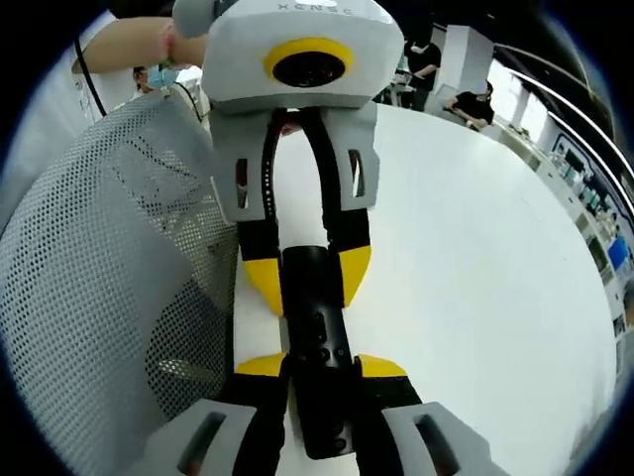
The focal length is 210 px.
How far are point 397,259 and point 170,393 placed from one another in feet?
0.77

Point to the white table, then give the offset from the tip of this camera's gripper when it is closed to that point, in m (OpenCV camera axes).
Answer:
[475, 258], offset (0.173, -0.049, 0.066)

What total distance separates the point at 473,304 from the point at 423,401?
0.346 ft

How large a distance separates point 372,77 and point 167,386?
23.0 centimetres

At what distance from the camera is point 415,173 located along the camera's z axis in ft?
0.94

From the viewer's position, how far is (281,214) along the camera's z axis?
0.704ft

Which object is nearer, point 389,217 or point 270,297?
point 270,297

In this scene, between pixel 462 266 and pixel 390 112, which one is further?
pixel 390 112

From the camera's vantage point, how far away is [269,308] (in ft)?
0.51

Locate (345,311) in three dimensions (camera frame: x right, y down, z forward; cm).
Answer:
(2.1, 4.6, 15.8)

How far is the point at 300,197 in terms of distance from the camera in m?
0.23

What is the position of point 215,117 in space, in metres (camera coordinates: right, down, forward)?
(-0.059, -0.077, 0.090)

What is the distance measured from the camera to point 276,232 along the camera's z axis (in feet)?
0.44

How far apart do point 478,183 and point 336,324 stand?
15.40 inches

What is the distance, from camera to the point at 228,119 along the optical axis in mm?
92

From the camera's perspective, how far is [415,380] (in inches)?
4.86

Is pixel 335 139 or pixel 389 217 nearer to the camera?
pixel 335 139

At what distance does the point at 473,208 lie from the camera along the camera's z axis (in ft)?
0.81
